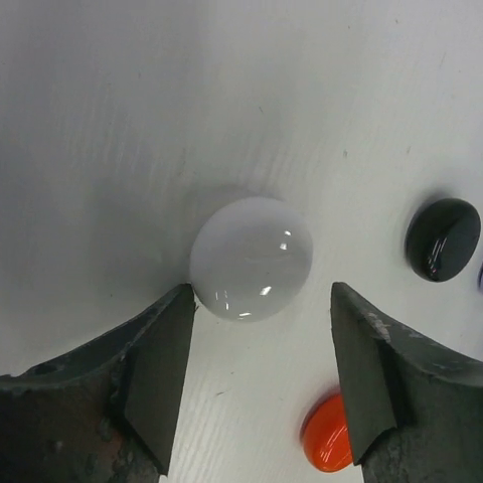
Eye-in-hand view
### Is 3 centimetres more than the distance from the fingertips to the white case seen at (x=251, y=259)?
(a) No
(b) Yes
b

